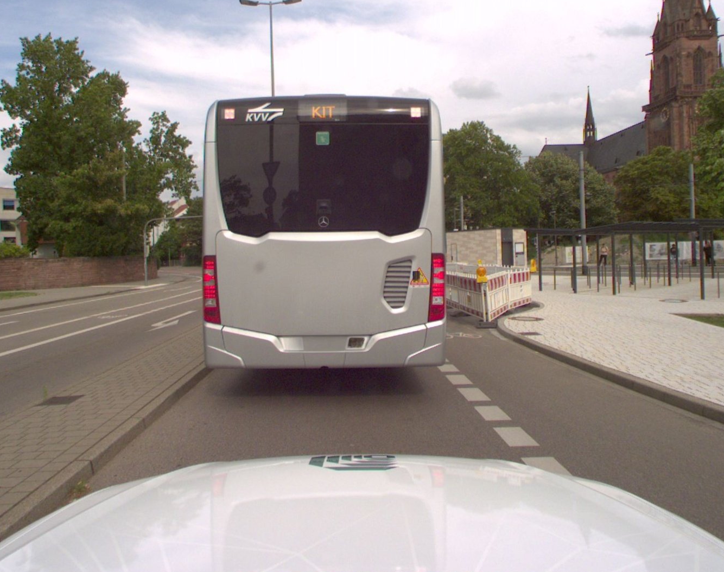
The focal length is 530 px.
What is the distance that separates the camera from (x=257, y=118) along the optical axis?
5204mm

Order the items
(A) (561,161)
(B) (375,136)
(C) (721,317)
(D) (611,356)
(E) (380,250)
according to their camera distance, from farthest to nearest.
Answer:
1. (A) (561,161)
2. (C) (721,317)
3. (D) (611,356)
4. (E) (380,250)
5. (B) (375,136)

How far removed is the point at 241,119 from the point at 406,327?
2653 millimetres

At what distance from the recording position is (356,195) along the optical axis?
5.26 m

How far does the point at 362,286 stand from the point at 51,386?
14.3ft

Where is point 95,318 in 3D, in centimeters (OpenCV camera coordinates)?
(-833, 99, 1617)

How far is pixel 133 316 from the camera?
16285 millimetres

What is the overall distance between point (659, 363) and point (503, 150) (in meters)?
73.6

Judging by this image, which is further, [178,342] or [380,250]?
[178,342]

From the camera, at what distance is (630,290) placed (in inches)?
795

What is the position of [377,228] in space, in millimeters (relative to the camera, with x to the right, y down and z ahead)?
(146, -592, 5362)

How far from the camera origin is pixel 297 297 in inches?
209

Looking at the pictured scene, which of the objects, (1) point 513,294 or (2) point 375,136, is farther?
(1) point 513,294

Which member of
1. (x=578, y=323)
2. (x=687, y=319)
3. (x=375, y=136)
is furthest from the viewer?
(x=687, y=319)

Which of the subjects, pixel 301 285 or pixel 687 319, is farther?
pixel 687 319

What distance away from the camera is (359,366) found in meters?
5.26

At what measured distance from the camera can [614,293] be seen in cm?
1916

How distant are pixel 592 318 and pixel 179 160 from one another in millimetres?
43500

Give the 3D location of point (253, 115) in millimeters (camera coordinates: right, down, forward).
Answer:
(-1104, -1696, 5175)

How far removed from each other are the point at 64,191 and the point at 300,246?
43565 millimetres

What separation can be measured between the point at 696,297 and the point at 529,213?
202 ft

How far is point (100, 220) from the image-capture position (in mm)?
42477

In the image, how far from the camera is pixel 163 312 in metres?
17.2
